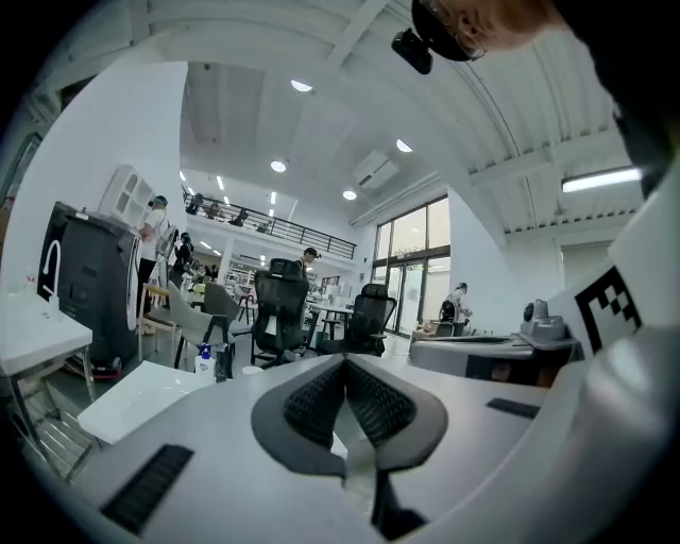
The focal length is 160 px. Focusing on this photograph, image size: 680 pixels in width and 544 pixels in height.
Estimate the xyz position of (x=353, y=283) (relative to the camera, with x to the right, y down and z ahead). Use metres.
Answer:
(0.459, 0.367, 6.506)

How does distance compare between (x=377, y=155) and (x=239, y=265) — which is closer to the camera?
(x=377, y=155)

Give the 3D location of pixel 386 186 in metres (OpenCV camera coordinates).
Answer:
(1.568, -3.119, 5.196)

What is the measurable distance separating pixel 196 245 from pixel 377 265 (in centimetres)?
698.6

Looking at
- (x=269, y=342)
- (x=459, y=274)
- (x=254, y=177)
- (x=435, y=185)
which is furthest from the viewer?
(x=254, y=177)

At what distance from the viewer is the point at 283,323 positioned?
134.1 centimetres

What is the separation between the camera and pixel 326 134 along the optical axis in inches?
149.53

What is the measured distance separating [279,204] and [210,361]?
23.164ft

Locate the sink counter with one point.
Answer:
[126,396]

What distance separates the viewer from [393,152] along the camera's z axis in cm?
385.2

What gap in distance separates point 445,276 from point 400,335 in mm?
2152

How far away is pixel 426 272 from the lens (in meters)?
4.190

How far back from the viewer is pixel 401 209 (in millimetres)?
5179

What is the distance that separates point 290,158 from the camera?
4781 mm

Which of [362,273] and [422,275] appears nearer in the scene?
[422,275]

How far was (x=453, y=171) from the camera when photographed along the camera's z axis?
133.0 centimetres

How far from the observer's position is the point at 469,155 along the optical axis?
3.901ft

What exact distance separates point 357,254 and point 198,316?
242.55 inches
